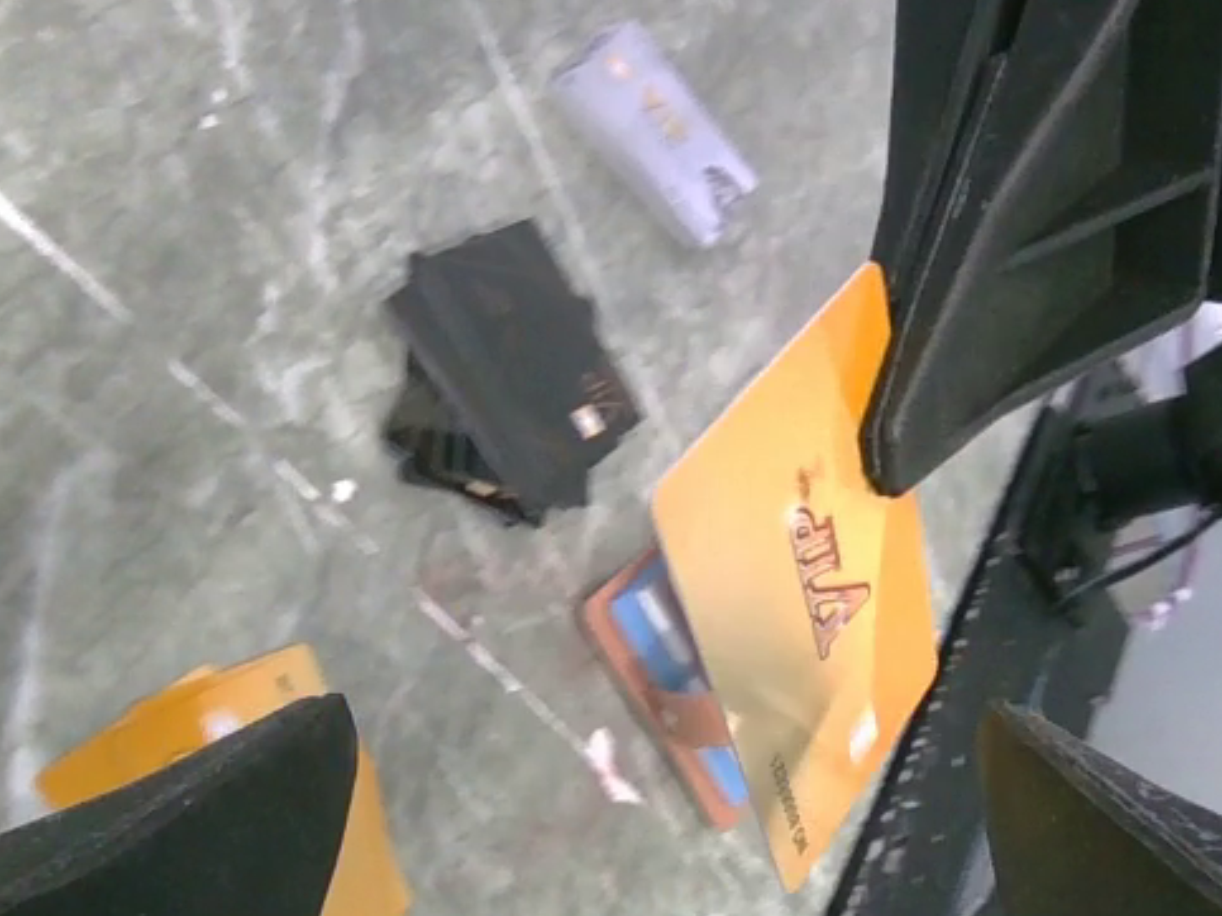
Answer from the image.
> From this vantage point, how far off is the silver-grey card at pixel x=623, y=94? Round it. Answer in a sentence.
Seen from the camera, the silver-grey card at pixel x=623, y=94 lies at a depth of 45 cm.
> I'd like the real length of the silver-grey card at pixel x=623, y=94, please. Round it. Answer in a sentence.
The maximum extent of the silver-grey card at pixel x=623, y=94 is roughly 9 cm.
